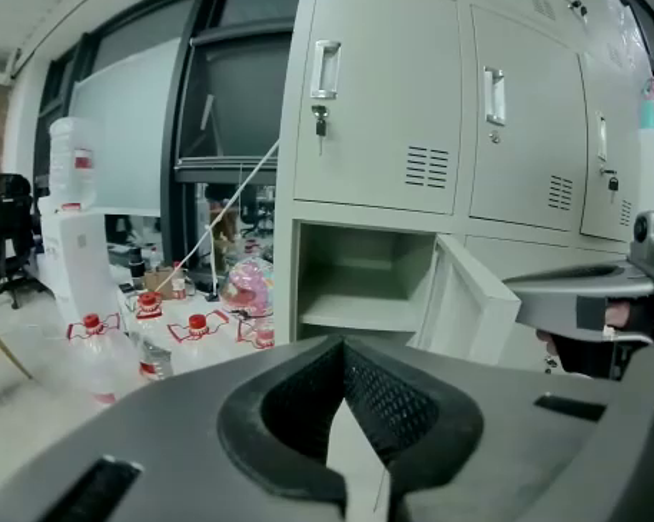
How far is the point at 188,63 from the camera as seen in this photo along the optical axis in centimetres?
84.2

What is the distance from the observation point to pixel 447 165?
11.25 inches

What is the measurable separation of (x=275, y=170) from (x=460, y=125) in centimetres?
88.8

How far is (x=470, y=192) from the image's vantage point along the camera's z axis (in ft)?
0.96

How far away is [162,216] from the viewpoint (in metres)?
1.09

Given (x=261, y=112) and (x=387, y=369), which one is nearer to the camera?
(x=387, y=369)

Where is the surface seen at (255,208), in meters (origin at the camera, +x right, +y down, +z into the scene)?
(-0.576, -0.413, 1.655)

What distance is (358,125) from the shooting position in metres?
0.28

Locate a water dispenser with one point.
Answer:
(70, 223)

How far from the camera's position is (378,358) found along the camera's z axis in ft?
0.29

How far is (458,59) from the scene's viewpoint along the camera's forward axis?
22.6 cm

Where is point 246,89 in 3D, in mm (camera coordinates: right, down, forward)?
(-501, -1004, 1018)

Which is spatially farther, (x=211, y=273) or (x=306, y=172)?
(x=211, y=273)

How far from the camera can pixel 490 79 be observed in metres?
0.23

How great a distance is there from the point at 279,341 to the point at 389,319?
237 mm

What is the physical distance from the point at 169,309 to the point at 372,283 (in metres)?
0.85

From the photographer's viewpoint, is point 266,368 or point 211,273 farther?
point 211,273

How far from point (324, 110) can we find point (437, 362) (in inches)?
12.64
